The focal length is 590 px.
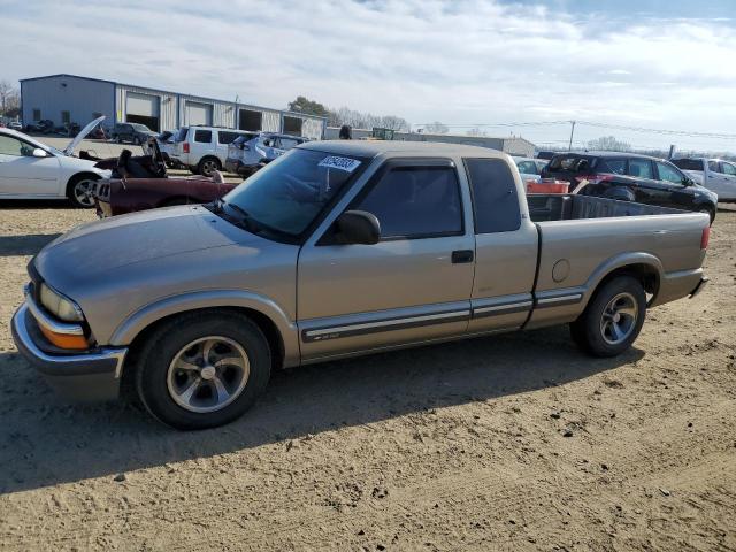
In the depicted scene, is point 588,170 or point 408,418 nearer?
point 408,418

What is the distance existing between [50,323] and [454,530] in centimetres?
243

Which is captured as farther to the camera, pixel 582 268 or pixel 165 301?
pixel 582 268

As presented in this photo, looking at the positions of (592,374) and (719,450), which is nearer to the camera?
(719,450)

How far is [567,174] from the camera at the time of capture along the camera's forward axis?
539 inches

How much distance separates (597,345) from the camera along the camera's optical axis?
5.14m

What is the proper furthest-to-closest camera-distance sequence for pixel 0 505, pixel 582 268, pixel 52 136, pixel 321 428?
pixel 52 136, pixel 582 268, pixel 321 428, pixel 0 505

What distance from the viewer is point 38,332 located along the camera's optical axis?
3.45 metres

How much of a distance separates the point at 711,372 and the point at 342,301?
3.45 meters

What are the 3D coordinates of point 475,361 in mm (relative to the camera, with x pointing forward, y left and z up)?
(5000, -919, -732)

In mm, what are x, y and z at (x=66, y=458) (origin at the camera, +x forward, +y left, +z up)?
(3273, 1689, -1020)

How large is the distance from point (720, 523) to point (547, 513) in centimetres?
92

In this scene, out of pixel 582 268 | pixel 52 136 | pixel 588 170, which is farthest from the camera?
pixel 52 136

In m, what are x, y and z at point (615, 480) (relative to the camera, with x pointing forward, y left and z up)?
(3.40, -1.44, -1.19)

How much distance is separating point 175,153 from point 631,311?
18913mm

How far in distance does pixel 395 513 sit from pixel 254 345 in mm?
1302

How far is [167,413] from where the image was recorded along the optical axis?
3469 mm

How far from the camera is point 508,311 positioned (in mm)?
4523

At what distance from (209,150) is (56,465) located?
62.1 ft

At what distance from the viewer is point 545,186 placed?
9.00m

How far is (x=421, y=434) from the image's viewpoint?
377cm

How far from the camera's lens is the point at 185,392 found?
351 centimetres

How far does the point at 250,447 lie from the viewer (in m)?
3.49
